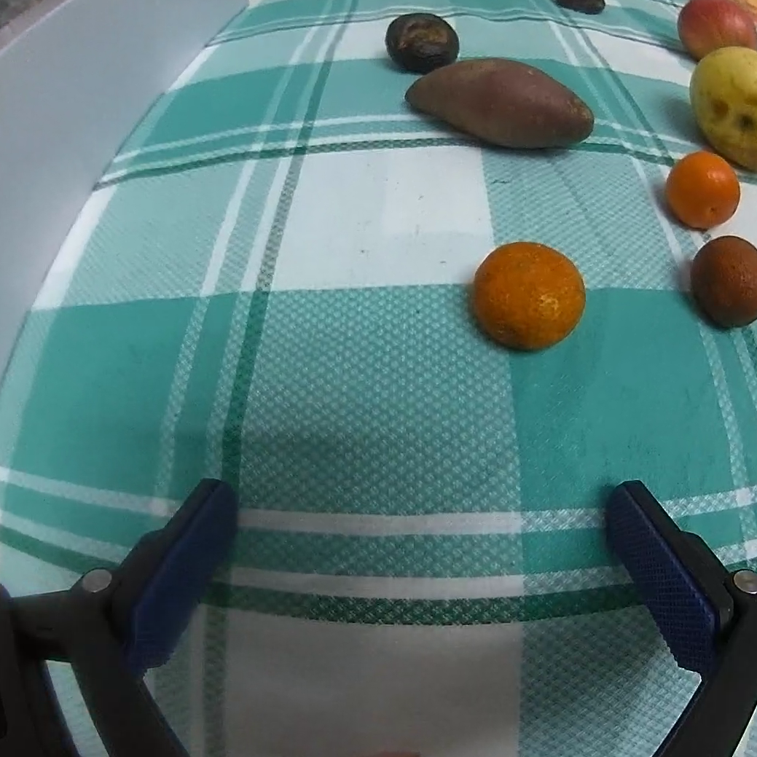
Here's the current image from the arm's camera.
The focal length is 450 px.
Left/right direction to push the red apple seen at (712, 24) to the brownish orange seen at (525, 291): left.
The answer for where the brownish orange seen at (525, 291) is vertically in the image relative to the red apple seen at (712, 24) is down.
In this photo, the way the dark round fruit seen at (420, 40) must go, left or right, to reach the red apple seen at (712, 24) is right.
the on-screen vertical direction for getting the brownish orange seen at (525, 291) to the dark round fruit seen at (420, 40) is up
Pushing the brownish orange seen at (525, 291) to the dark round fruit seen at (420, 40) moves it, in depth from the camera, farther
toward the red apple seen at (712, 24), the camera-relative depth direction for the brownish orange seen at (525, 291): farther
